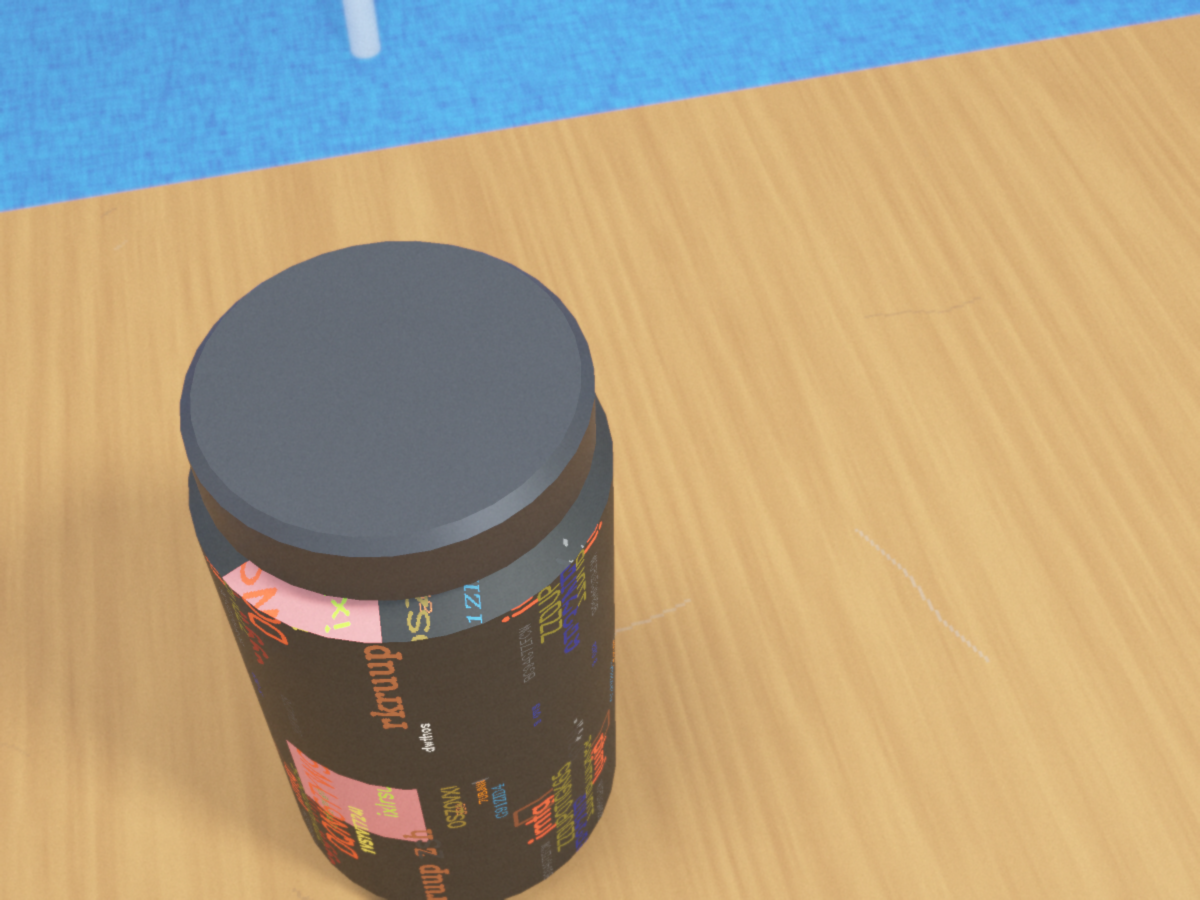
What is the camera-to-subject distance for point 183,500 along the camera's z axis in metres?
0.374

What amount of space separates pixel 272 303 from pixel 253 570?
1.64 inches

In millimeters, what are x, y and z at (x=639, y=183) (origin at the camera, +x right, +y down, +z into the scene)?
(11, -76, 441)

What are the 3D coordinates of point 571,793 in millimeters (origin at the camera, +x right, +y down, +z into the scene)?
(-5, 64, 289)

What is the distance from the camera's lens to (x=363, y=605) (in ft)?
0.735

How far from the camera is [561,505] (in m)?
0.226

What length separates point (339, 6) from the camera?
153.9 cm

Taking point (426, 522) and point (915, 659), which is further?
point (915, 659)

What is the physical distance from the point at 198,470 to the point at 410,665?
42 mm

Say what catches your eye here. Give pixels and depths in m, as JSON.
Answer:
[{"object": "jar", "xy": [416, 559], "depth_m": 0.214}]

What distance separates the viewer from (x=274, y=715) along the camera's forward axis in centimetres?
26.4

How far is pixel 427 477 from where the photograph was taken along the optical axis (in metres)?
0.218

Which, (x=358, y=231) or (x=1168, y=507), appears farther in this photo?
(x=358, y=231)

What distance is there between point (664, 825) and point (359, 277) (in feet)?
0.459

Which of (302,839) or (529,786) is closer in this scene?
(529,786)

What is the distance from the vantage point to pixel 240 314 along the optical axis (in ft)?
0.780

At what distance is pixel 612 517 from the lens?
0.251 m

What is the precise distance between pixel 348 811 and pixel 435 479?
0.284 feet
